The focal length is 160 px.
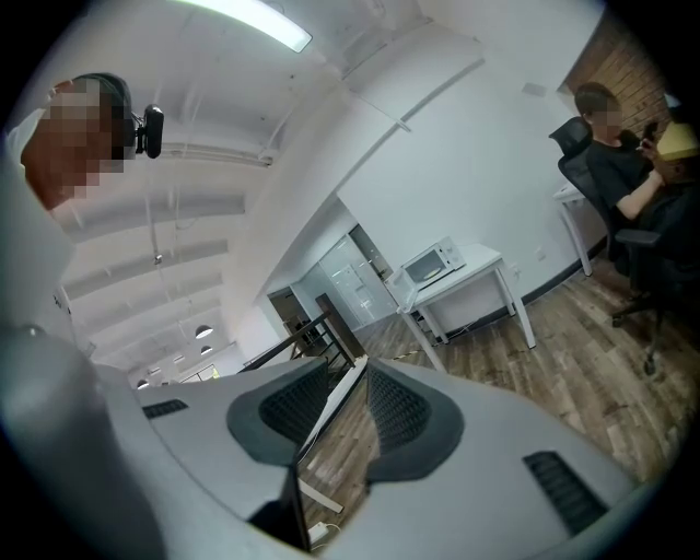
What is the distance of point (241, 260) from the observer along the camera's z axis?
3.493m

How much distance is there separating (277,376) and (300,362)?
2.3 cm

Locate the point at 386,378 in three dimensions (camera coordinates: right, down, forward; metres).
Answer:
(0.022, 0.058, 0.085)

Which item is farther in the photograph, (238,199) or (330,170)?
(238,199)

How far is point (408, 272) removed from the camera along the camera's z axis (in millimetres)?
1307

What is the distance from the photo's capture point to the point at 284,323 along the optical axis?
14.721 feet

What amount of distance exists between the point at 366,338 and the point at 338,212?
113.19 inches

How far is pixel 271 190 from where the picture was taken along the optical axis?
232.4cm

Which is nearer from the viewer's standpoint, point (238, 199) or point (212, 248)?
point (238, 199)

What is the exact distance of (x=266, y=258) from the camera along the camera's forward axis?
9.386 feet

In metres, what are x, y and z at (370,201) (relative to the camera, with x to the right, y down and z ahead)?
(0.231, -0.823, 1.667)

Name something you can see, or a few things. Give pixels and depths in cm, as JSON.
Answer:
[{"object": "microwave", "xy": [434, 263], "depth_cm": 119.4}]

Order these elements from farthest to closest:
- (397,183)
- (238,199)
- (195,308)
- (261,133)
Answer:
(195,308)
(238,199)
(261,133)
(397,183)

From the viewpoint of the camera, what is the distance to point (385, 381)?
8.6 cm

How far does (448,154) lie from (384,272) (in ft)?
10.226

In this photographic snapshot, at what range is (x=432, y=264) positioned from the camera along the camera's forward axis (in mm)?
1204

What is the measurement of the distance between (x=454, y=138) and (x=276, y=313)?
507.2cm

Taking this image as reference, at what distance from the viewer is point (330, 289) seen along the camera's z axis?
4.987 m
